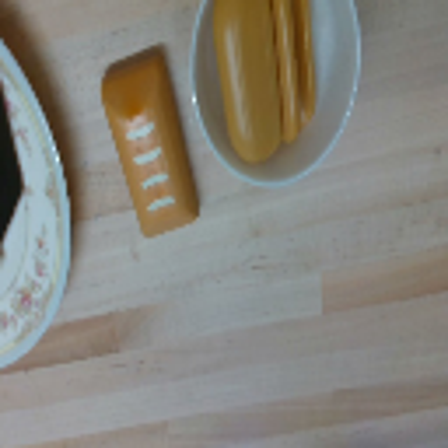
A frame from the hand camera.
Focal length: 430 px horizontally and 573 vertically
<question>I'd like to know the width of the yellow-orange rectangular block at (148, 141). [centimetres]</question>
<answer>I'd put it at 4.5 centimetres.</answer>
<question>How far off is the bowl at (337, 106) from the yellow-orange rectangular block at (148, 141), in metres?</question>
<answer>About 0.136 metres, straight-line.</answer>
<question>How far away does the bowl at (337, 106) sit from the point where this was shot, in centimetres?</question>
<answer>About 30.6 centimetres.</answer>
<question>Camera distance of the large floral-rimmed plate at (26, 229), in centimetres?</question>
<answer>Approximately 34.6 centimetres.</answer>
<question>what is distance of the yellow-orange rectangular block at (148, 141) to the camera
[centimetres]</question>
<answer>I'd say 31.5 centimetres.</answer>
